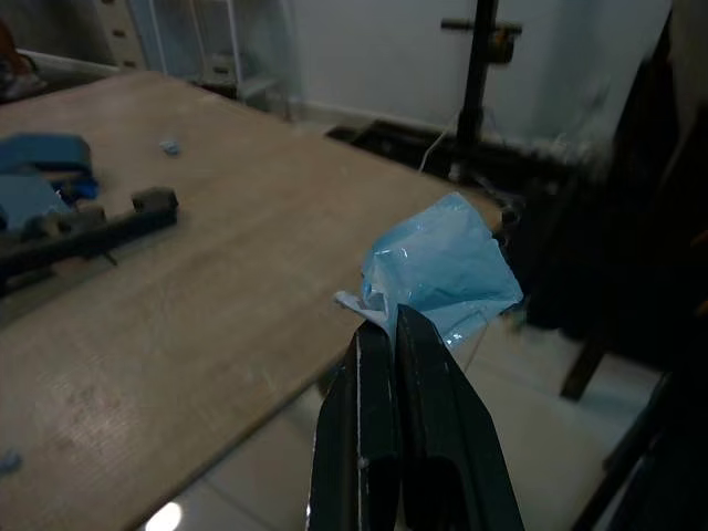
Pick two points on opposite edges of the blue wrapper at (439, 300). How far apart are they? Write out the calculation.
Physical size ≈ 3.8 cm
Endpoints: (389, 230), (467, 339)
Apparent size = √((467 - 389)² + (339 - 230)²) = 134 px
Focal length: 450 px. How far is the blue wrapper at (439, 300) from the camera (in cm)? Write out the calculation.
Depth = focal length × physical size / apparent size = 450 × 3.8 / 134 = 12.8 cm
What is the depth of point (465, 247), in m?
0.13
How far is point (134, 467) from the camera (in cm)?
20.1
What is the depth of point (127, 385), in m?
0.24
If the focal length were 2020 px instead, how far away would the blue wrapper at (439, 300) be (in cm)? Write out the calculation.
Depth = focal length × physical size / apparent size = 2020 × 3.8 / 134 = 57.3 cm
